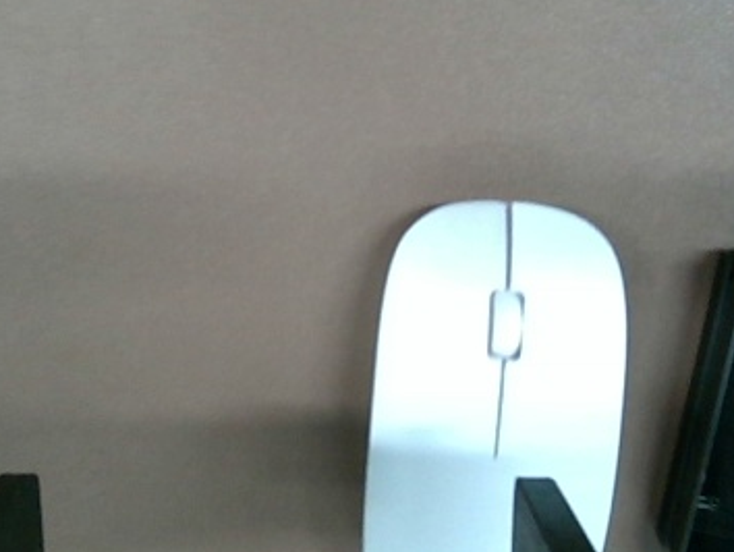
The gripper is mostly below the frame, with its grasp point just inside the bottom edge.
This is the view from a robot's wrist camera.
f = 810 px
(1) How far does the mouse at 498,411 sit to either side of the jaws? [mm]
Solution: 49 millimeters to the right or so.
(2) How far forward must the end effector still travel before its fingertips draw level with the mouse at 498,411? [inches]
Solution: 0.7 inches ahead.
